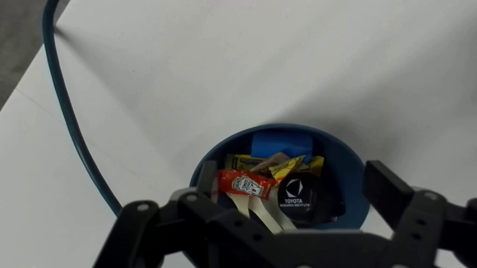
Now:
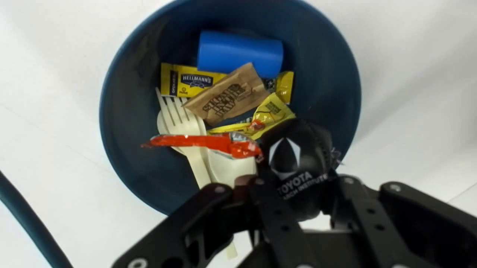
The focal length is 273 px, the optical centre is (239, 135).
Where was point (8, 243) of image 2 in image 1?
hidden
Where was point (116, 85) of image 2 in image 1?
[198, 175]
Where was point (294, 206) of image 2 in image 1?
on the gripper
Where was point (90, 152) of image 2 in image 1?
hidden
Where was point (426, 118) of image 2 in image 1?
[456, 185]
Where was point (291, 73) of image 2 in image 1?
[322, 157]
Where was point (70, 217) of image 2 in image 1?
hidden
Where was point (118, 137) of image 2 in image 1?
hidden
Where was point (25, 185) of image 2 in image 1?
hidden
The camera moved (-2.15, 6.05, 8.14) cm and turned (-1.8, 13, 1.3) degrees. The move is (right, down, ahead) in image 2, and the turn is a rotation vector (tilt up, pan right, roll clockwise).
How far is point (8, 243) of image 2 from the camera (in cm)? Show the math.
Same point in image 1: hidden, so can't triangulate
Depth ≈ 28.0 cm
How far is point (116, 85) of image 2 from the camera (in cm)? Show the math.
Same point in image 1: (198, 175)
Lens distortion: small
With the camera's turn undone = (198, 175) rotated by (1.8, -13, -1.3) degrees = (132, 170)
Disparity in y = 170 − 85 = 85 px
Pixels from centre = 170 − 135 = 35 px
Depth = (focal length × move down − pixels from centre × move ahead) / disparity = (273 × 6.05 − 35 × 8.14) / 85 = (1651.65 − 284.9) / 85 = 1366.75 / 85 = 16.1 cm
